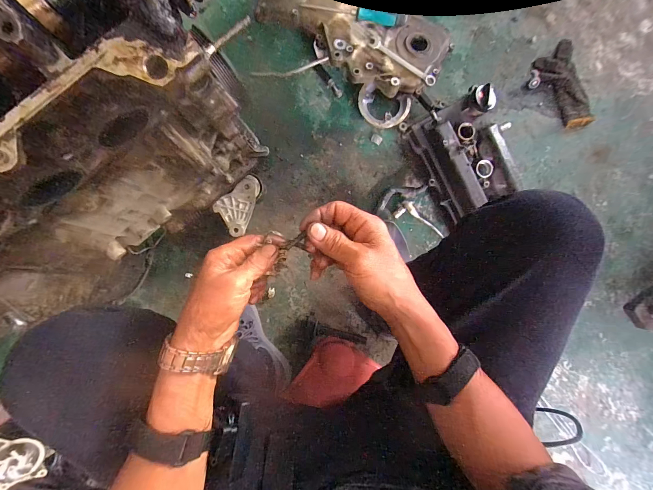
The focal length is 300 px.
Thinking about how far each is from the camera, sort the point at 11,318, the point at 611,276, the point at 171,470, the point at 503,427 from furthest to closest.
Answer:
the point at 611,276, the point at 11,318, the point at 503,427, the point at 171,470

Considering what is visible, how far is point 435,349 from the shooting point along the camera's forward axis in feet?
0.912

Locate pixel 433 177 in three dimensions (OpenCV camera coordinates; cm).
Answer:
(23.5, -14.9, 64.9)

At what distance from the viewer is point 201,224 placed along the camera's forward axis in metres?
0.663

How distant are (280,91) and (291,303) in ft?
1.616

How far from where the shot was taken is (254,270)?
278 mm

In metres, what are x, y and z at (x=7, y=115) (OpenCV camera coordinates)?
(-0.184, -0.075, 0.171)

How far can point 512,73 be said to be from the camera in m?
0.699

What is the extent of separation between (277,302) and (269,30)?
606mm

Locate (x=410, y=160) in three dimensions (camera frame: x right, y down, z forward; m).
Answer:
(0.194, -0.196, 0.683)

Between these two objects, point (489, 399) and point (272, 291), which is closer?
point (489, 399)

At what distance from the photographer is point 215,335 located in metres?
0.265

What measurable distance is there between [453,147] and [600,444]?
31.30 inches

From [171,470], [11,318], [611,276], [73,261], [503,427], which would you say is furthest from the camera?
[611,276]

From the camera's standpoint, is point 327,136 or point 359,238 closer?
point 359,238

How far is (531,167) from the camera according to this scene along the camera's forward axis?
697mm

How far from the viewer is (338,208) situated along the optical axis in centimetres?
28.3

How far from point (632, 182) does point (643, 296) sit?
26.1 cm

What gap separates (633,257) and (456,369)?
2.255ft

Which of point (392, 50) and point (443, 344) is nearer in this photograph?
point (443, 344)

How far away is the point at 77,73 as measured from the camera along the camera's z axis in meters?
0.175

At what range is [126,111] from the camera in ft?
0.758

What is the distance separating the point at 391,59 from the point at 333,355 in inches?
25.36
